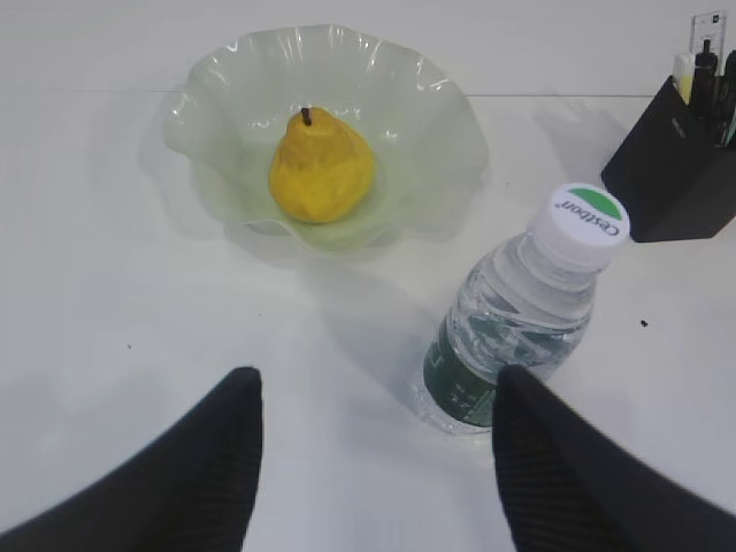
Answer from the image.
**Question:** Let me know the depth of the spot at column 54, row 102. Measure in inches. Roughly is fine. Digits only.
**Answer:** 17

**Question:** What's the distance to the spot at column 488, row 91 from the camera position? Measure in inches. Roughly is fine. Digits only.
**Answer:** 21

**Question:** So how far away from us is the spot at column 587, row 243 in this picture? Measure in inches. Roughly is fine. Digits only.
**Answer:** 8

**Question:** The spot at column 206, row 497 or the spot at column 155, row 375: which one is nearer the camera?
**Answer:** spot at column 206, row 497

